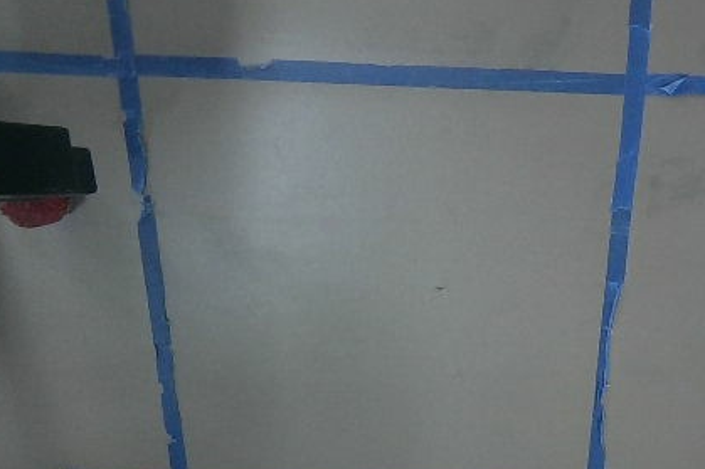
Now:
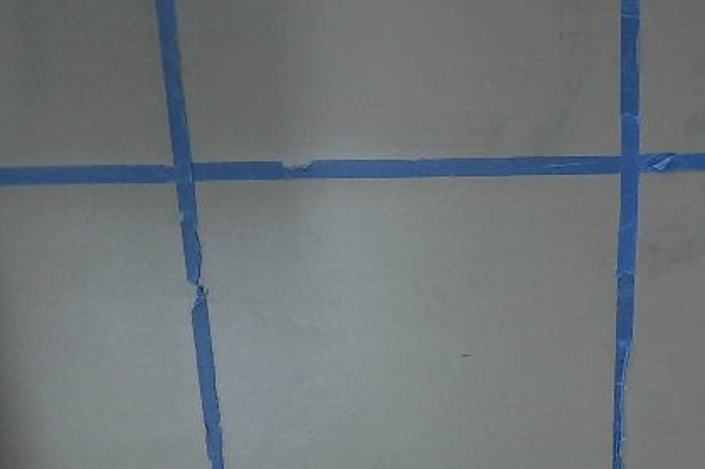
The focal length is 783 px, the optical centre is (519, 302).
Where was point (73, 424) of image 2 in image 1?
[11, 338]
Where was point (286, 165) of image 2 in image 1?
[243, 63]
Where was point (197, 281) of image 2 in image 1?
[143, 190]
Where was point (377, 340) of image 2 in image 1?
[343, 266]
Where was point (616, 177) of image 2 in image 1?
[619, 99]
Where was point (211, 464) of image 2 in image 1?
[162, 388]
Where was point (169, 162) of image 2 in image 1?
[108, 52]
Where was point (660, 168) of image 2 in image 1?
[669, 92]
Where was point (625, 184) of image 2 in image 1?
[628, 107]
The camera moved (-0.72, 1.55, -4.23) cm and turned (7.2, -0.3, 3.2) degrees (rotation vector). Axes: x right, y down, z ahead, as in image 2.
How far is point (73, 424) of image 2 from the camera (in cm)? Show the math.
In image 1: (11, 338)
Lens distortion: small
Corrected for the turn = (11, 338) rotated by (-7.2, 0.3, -3.2) degrees = (14, 466)
Parallax in x = 14 - 73 = -59 px
Pixels from centre = 14 - 519 = -505 px
Depth = (focal length * move right - pixels from centre * move ahead) / parallax = (783 * (-0.72) - (-505) * (-4.23)) / (-59) = (-563.76 - 2136.15) / (-59) = -2699.91 / (-59) = 45.8 cm
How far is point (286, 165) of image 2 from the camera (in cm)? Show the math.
In image 1: (243, 63)
Lens distortion: small
Corrected for the turn = (243, 63) rotated by (-7.2, 0.3, -3.2) degrees = (246, 182)
Parallax in x = 246 - 286 = -40 px
Pixels from centre = 246 - 519 = -273 px
Depth = (focal length * move right - pixels from centre * move ahead) / parallax = (783 * (-0.72) - (-273) * (-4.23)) / (-40) = (-563.76 - 1154.79) / (-40) = -1718.55 / (-40) = 43.0 cm
